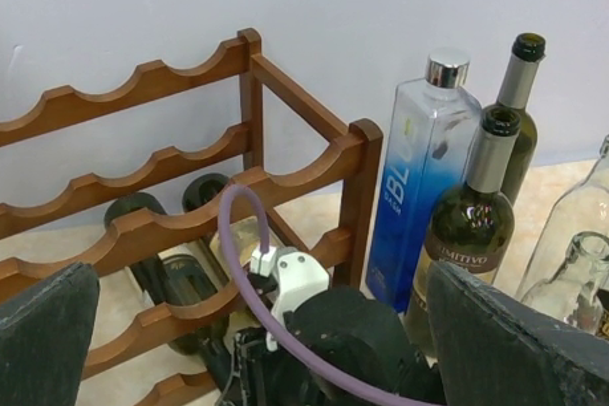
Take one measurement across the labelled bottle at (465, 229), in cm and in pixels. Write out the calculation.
Real size ≈ 6.9 cm
Edge pixels: (431, 215), (506, 247)
Size in pixels = sqrt((506 - 431)^2 + (247 - 215)^2) = 82 px
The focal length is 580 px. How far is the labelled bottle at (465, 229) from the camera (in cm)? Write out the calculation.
Distance = focal length * real size / size in pixels = 580 * 6.9 / 82 = 48.8 cm
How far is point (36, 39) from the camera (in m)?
0.630
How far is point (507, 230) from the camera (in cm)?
50.4
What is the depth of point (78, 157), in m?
0.742
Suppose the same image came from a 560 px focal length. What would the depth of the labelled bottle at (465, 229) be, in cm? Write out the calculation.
Distance = focal length * real size / size in pixels = 560 * 6.9 / 82 = 47.1 cm
